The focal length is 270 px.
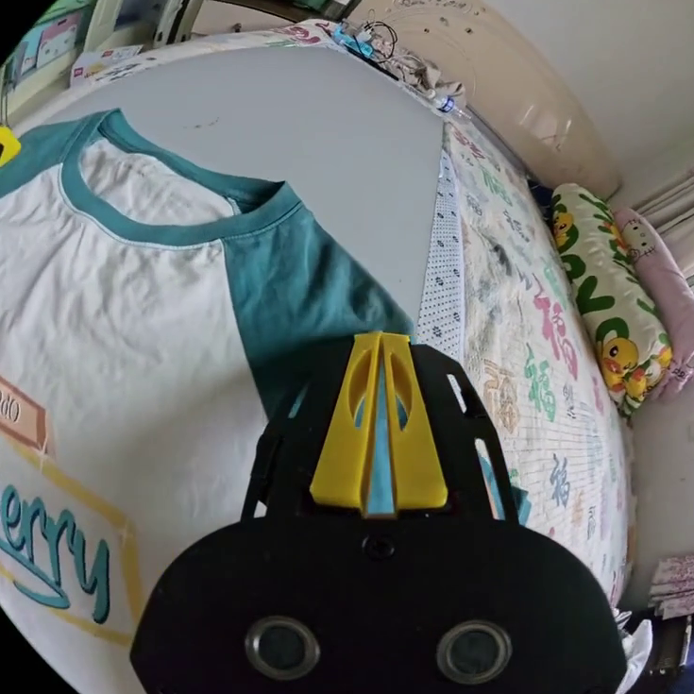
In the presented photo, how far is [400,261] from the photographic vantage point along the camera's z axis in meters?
0.302

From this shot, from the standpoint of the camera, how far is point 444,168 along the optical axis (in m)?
0.534

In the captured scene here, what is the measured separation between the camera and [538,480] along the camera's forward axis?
1.031 feet

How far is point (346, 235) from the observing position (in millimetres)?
270

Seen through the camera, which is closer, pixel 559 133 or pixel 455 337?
pixel 455 337

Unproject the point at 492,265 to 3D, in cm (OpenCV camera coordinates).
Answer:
(28.5, -16.2, 46.0)

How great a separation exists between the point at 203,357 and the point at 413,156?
0.553 meters

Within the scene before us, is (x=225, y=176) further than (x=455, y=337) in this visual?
No

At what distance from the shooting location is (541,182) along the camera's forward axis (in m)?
1.427

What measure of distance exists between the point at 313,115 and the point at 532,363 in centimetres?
58.1

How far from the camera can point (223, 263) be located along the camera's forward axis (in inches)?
7.23

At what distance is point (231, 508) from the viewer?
13.5 cm

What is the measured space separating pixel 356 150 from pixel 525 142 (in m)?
2.119

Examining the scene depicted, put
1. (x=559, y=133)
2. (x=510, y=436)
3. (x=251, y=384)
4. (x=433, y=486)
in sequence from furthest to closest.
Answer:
(x=559, y=133) > (x=510, y=436) > (x=251, y=384) > (x=433, y=486)

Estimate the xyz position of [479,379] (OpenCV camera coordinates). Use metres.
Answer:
(0.168, 0.042, 0.310)

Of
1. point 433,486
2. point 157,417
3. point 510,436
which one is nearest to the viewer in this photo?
point 433,486

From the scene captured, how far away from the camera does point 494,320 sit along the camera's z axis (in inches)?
15.13

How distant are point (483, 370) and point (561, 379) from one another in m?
0.337

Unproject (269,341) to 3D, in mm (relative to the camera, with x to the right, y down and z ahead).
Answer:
(-55, -4, 186)

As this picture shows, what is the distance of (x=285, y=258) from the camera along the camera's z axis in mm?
213

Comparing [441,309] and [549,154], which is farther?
[549,154]

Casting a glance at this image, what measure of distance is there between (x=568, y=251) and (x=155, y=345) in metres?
1.545

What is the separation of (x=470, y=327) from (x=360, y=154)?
12.53 inches
